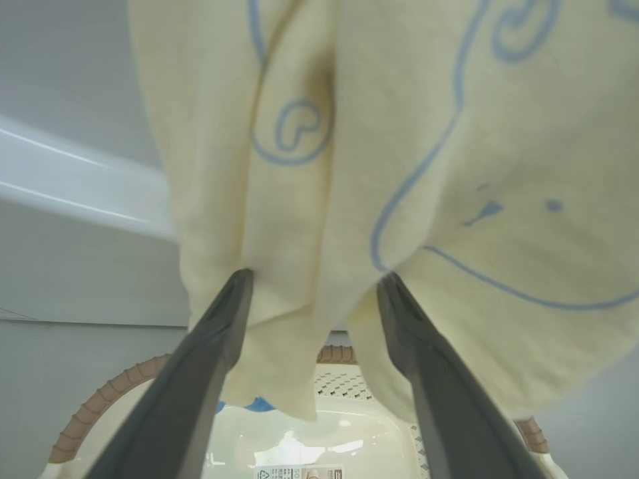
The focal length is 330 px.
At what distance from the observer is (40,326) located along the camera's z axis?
1.038 ft

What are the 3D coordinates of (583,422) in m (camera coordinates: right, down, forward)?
(0.319, 0.222, 0.386)

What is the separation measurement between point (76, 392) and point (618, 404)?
0.627m

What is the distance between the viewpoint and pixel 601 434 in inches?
15.16

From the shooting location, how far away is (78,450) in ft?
0.569

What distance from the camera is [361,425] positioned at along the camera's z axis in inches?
12.72

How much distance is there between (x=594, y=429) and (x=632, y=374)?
0.367ft

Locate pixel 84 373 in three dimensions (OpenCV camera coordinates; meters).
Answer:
(-0.228, 0.131, 0.308)

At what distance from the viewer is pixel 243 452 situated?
0.298 m

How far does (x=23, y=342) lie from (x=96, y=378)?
0.083m

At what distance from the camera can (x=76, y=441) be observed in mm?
171

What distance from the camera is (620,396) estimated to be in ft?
1.351

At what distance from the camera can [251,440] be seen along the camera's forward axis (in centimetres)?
30.2

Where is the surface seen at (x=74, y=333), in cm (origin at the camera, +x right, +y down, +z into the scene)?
(-24.7, 9.6, 32.0)

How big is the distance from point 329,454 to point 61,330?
29.2 cm

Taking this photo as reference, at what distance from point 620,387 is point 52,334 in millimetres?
678

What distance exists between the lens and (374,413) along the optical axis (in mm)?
319
